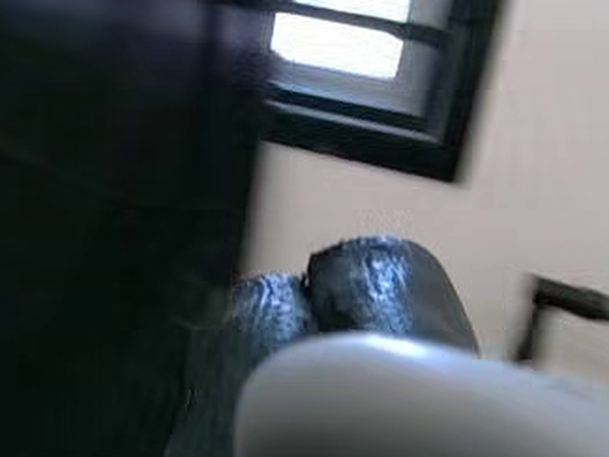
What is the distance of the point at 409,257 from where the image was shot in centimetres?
8.5

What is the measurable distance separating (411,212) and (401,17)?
182 millimetres

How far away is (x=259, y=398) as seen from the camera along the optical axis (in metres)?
0.060

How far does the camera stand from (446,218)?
2.400 ft

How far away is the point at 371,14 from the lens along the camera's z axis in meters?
0.699

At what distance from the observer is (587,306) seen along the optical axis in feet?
2.297

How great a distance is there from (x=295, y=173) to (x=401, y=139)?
10.6 cm

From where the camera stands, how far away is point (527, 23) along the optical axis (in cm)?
67.1

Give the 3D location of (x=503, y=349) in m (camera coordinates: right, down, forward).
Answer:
(0.188, 0.114, 0.760)

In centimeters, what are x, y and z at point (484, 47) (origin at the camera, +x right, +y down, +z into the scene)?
(16.0, -16.3, 68.7)

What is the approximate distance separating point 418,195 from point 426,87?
0.102m

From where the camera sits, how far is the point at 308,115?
0.724 metres

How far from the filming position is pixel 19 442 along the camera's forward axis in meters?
0.835

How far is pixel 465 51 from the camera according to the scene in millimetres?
691

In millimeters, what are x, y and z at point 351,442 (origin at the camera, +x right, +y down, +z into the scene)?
(3, 15, 57)

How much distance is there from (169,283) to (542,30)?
16.34 inches

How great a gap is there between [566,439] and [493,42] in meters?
0.670
